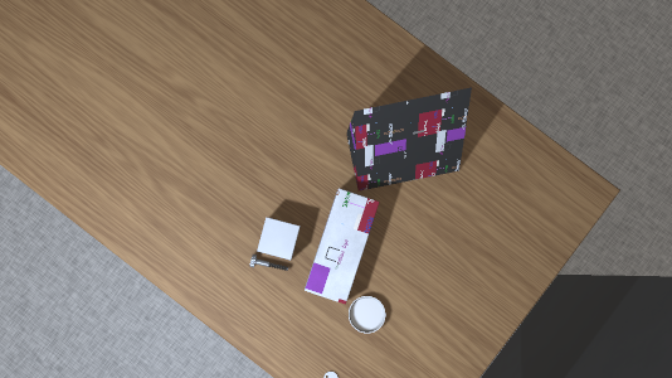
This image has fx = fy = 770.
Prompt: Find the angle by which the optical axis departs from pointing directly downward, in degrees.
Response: 7

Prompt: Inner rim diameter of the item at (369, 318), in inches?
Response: 2.1

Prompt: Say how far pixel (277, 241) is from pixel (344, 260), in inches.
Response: 3.9

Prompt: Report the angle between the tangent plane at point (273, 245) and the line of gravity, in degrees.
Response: 90

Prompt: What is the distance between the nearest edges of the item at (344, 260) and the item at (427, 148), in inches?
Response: 0.4

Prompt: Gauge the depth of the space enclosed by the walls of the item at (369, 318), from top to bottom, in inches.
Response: 0.4

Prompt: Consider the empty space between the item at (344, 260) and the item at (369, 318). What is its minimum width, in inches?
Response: 0.4

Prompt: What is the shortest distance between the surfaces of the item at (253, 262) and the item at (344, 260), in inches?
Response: 1.3

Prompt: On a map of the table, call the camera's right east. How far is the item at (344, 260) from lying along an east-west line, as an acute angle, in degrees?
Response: 72

